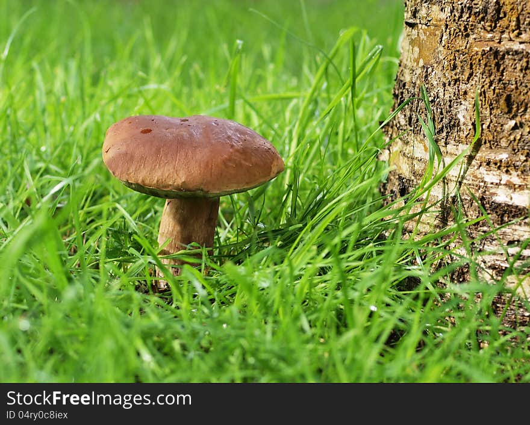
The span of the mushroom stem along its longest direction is 7.7 cm.
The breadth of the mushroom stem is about 4.4 cm.
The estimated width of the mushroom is 11.8 cm.
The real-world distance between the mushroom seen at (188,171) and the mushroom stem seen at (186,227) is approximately 7.8 cm.
